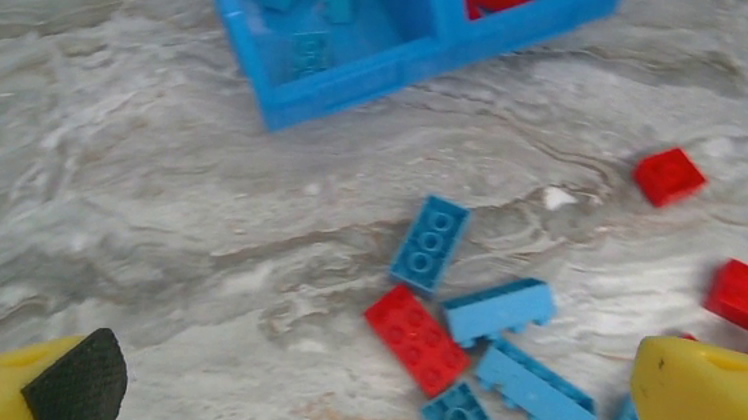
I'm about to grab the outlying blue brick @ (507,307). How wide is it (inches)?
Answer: 1.1 inches, roughly.
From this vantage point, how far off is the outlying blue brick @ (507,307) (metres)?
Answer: Its depth is about 0.306 metres.
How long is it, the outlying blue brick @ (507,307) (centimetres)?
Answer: Looks like 6.4 centimetres.
